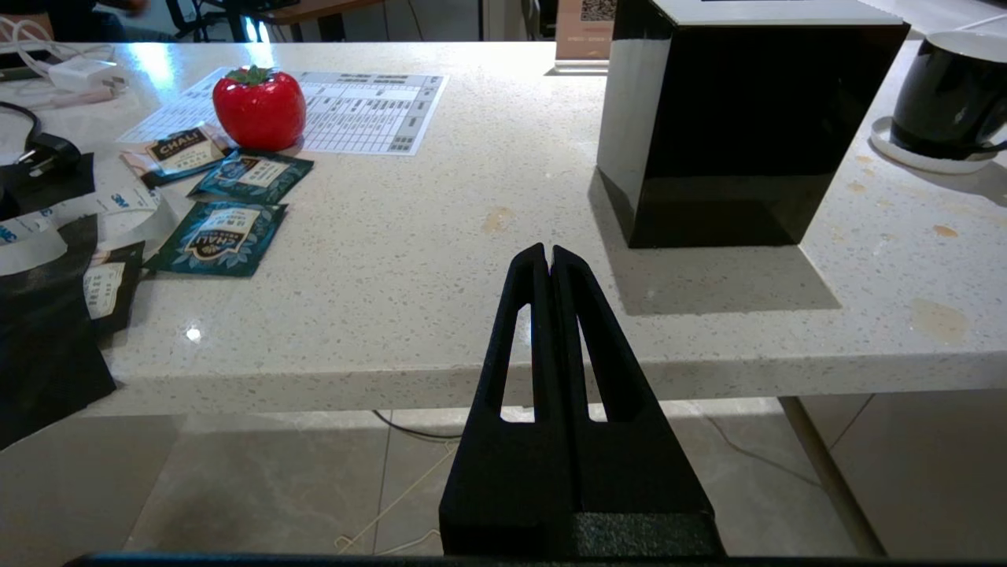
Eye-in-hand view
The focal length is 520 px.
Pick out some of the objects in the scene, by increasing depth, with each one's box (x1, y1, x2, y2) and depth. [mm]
1. black plastic bag: [0, 216, 116, 449], 312 mm
2. black box: [597, 0, 909, 247], 318 mm
3. brown tea packet: [83, 241, 145, 339], 356 mm
4. white paper strip: [0, 188, 177, 276], 372 mm
5. teal tea packet: [144, 202, 286, 276], 385 mm
6. black plastic bag: [0, 153, 94, 216], 441 mm
7. black mug: [891, 31, 1007, 160], 445 mm
8. teal tea packet: [189, 149, 314, 204], 447 mm
9. black power plug: [17, 132, 81, 177], 456 mm
10. red tomato: [212, 65, 306, 151], 465 mm
11. brown tea packet: [121, 123, 234, 188], 487 mm
12. white coaster: [870, 117, 997, 175], 512 mm
13. white charger: [46, 56, 127, 92], 601 mm

